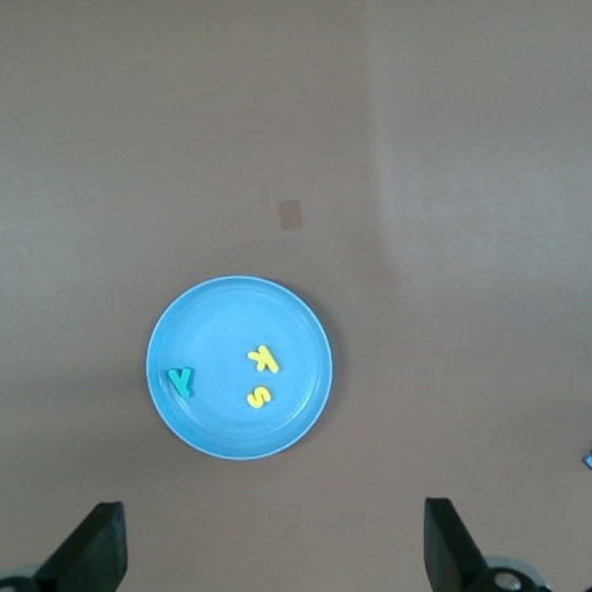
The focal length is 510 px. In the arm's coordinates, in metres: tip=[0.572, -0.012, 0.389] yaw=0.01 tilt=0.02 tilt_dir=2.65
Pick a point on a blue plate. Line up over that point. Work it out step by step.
Blue plate: at (228, 316)
Spot straight below the gripper: (305, 347)
Error right in the picture ≈ -0.083 m
Error up in the picture ≈ 0.036 m
Picture right, in the arm's axes = (cos(yaw), sin(yaw)) = (cos(0.01), sin(0.01)) = (1.000, 0.010)
Picture up, in the arm's axes = (-sin(yaw), cos(yaw)) = (-0.010, 1.000)
Move = error right · picture right + error up · picture up = -0.083 · (1.000, 0.010) + 0.036 · (-0.010, 1.000) = (-0.083, 0.035) m
Target = tip + move = (0.572, -0.012) + (-0.083, 0.035) = (0.489, 0.023) m
Length of the move = √((-0.083)² + 0.035²) = 0.090 m
Lined up already (within 0.02 m)? 0.090 ≥ 0.02, so no
